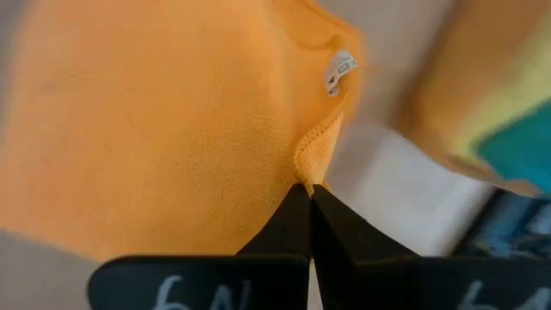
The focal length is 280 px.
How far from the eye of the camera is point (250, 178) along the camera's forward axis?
0.179m

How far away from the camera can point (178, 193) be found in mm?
181

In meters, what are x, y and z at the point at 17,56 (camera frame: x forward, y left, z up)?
(0.140, 0.130, 0.050)

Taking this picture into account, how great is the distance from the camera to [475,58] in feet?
0.692

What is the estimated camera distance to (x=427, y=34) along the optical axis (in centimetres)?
22.9

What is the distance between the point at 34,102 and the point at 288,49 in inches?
5.81

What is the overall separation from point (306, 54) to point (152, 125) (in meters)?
0.109

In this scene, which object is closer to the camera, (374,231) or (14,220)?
(374,231)

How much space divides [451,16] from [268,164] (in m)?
0.202

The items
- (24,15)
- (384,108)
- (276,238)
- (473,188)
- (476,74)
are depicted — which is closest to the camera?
(276,238)

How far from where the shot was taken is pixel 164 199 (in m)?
0.181

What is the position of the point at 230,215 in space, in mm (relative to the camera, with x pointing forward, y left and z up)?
(184, 30, -39)

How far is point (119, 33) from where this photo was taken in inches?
5.91

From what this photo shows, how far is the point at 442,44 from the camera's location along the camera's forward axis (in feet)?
0.783

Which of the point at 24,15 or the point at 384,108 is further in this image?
the point at 384,108

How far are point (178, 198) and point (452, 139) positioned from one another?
0.208 m

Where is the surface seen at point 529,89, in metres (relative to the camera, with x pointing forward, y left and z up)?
(0.190, -0.174, 0.046)

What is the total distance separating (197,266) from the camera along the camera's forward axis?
3.5 cm

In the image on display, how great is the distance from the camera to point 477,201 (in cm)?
38.4

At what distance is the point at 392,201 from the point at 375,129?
0.103 metres

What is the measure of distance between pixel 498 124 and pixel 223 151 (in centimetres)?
20.7

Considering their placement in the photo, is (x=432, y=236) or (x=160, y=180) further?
(x=432, y=236)

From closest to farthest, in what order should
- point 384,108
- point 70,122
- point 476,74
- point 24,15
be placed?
point 24,15 → point 70,122 → point 476,74 → point 384,108
